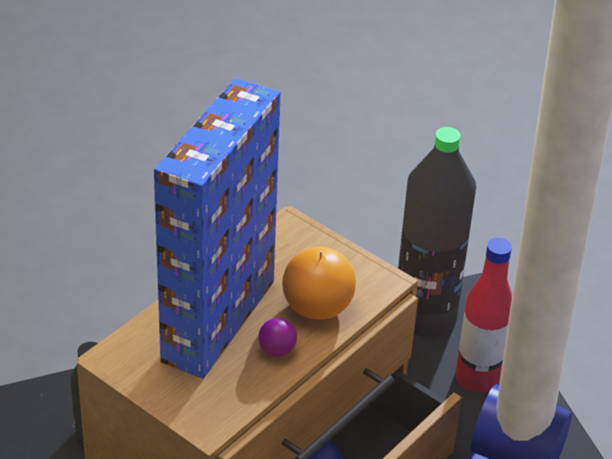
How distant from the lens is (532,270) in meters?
1.557

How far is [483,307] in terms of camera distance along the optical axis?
1.898 metres

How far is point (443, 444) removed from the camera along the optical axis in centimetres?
185.9

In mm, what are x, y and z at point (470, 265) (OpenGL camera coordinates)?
(361, -78, -3347)

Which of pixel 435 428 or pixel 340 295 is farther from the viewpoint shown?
pixel 435 428

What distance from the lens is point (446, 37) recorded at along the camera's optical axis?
4006 millimetres

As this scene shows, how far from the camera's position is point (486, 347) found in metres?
1.935

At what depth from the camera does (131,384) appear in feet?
5.442

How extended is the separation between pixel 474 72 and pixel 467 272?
29.69 inches

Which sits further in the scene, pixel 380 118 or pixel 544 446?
pixel 380 118

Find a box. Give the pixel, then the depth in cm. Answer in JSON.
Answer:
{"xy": [216, 225], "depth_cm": 155.7}

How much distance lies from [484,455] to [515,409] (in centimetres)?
9.8

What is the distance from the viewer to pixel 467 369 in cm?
197.3

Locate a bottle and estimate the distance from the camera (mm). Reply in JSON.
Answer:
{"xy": [437, 232], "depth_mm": 1940}

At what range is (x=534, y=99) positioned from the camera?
3816mm

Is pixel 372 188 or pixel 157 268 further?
pixel 372 188

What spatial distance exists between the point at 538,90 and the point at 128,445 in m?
2.358

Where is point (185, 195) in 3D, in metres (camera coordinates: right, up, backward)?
(-0.119, 0.034, -1.504)

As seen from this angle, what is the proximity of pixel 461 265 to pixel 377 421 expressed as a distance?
238 mm
